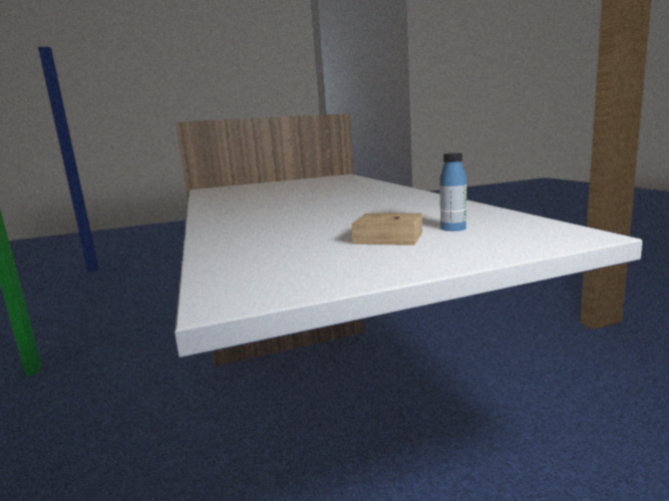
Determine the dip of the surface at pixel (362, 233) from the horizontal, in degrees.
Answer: 90
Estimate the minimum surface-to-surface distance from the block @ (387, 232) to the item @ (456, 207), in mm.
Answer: 36
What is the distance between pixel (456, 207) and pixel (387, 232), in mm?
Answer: 133
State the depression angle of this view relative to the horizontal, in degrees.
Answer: 15
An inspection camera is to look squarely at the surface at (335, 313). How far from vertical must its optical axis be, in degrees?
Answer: 90
